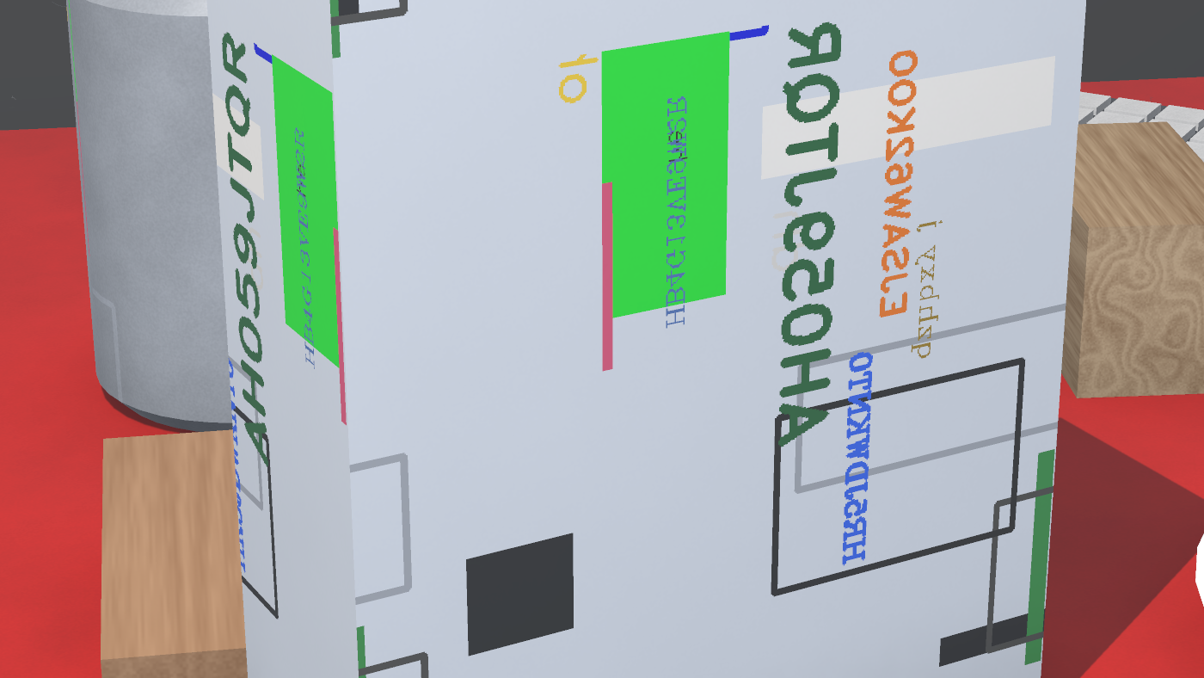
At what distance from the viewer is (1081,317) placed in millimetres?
765

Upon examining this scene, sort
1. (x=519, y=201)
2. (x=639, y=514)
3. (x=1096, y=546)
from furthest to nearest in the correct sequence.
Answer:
(x=1096, y=546), (x=639, y=514), (x=519, y=201)

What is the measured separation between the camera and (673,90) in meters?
0.499

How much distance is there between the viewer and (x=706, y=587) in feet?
1.783

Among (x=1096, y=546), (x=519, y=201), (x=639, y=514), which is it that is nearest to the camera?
(x=519, y=201)

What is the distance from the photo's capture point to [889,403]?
551 mm

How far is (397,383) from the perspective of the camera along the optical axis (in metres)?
0.491

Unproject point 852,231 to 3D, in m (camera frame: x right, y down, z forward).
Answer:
(0.050, -0.021, 0.531)

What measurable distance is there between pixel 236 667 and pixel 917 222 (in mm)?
173

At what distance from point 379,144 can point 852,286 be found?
0.112m

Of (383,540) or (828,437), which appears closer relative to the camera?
(383,540)

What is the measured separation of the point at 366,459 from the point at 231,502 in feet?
0.499

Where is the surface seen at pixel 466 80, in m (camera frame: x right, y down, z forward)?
(-0.024, -0.046, 0.477)

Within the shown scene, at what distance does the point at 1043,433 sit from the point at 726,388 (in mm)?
85

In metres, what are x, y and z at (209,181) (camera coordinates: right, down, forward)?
(-0.105, -0.042, 0.717)

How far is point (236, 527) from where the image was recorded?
625 millimetres

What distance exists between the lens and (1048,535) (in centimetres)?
58.6

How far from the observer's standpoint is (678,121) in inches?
19.77

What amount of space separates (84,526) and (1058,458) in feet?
0.862

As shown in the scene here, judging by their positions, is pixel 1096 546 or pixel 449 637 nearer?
pixel 449 637

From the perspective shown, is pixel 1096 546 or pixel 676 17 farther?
pixel 1096 546

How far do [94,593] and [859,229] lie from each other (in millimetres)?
236

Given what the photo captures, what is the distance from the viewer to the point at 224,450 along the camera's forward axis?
66.5 cm
